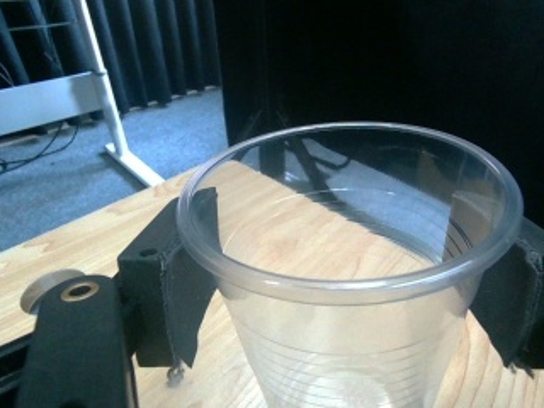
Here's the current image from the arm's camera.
Prompt: What's the camera depth reading for the surface at (228, 89)? [m]
Response: Roughly 1.347 meters from the viewpoint.

Prompt: How far does the surface at (11, 109) lie from the point of view of this shot? [m]
Response: It's 1.399 meters away.

Prompt: Depth of the surface at (272, 291) from the viewer? [m]
Response: Estimated at 0.064 meters.

Prompt: Camera-to-surface at (514, 286) range? [m]
Response: The camera is 0.074 meters from the surface at (514, 286).

Prompt: So is the surface at (216, 211) further from the camera than 0.3 meters, would you say?
Response: no

